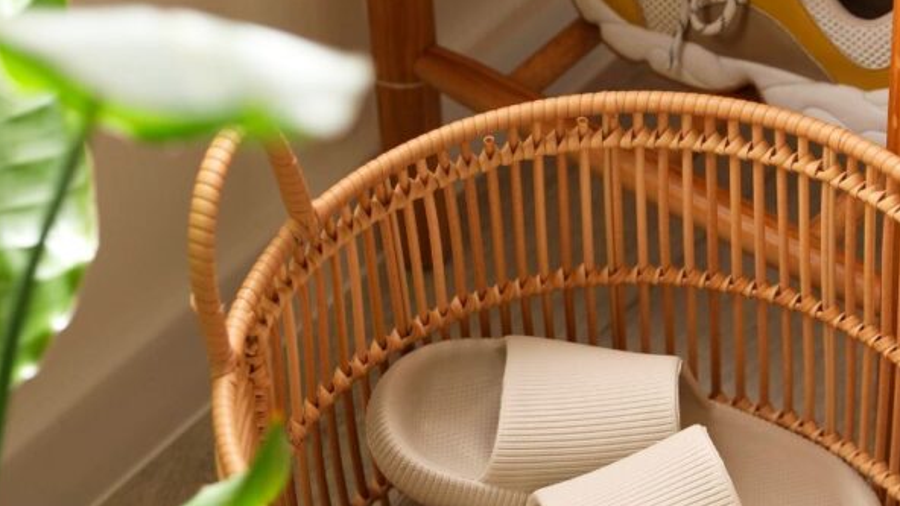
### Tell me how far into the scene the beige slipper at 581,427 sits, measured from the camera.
144 cm.

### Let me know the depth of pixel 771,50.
154 cm.

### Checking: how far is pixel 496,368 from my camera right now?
149 cm.

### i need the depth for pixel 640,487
140 cm.

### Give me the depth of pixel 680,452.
141 cm.

